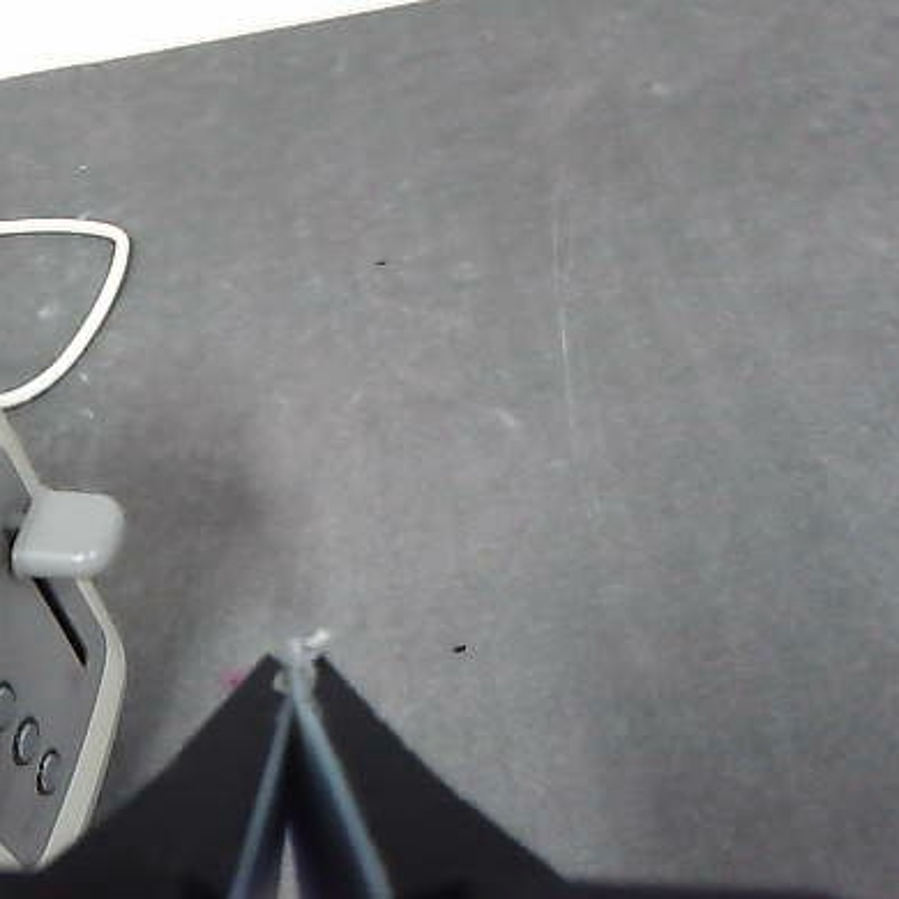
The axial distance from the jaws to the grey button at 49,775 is 152 mm.
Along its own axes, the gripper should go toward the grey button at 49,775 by 80 mm left and 131 mm down.
